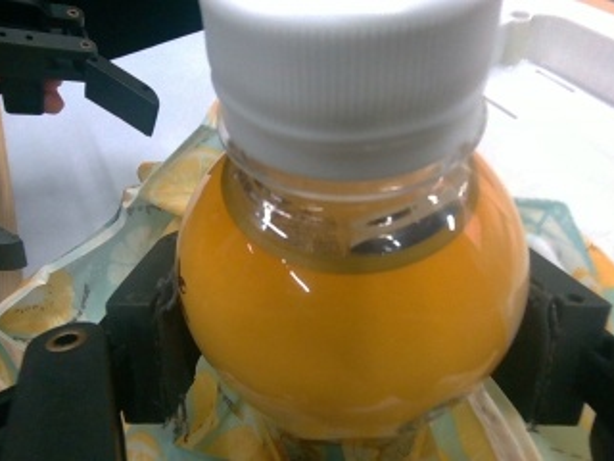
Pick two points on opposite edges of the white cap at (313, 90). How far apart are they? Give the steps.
Real span ≈ 3.3 cm
Edge pixels: (215, 90), (482, 90)
Span in the image = 482 − 215 = 267 px
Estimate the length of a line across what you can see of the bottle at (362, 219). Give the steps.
Real span ≈ 5.8 cm
Edge pixels: (185, 219), (519, 219)
Span in the image = 519 − 185 = 334 px
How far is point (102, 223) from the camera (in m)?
0.270
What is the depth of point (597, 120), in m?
0.278
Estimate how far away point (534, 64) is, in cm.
32.4
